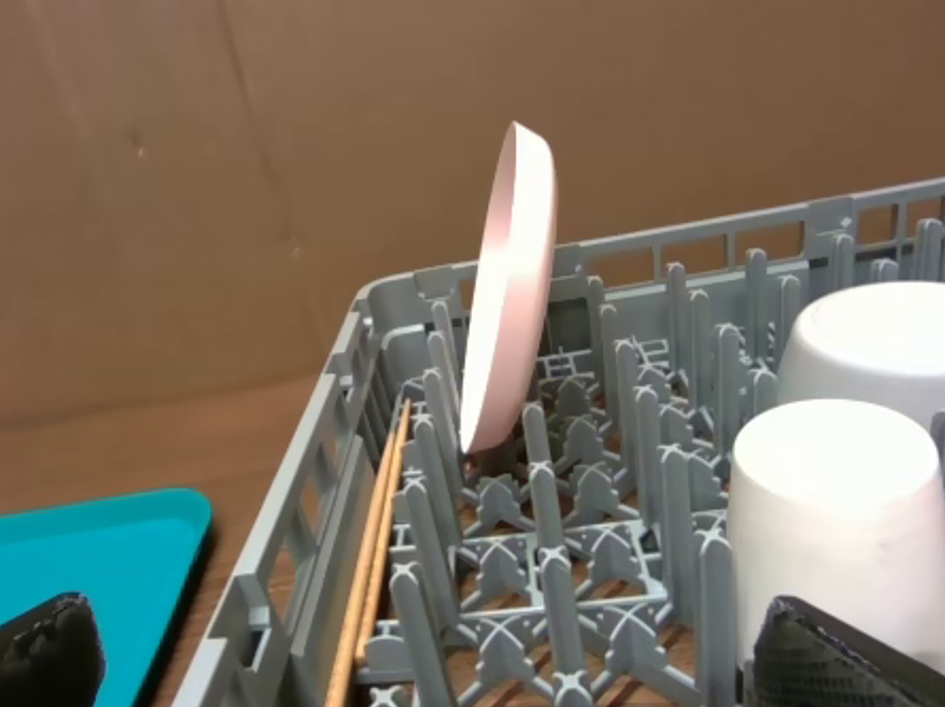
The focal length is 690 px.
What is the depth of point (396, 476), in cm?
43.2
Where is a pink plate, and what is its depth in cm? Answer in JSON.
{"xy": [512, 255], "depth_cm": 30.2}
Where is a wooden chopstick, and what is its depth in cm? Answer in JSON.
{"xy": [342, 661], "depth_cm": 29.1}
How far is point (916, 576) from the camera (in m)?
0.201
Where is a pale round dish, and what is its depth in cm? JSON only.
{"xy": [914, 347], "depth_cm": 29.8}
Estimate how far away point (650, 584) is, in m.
0.314
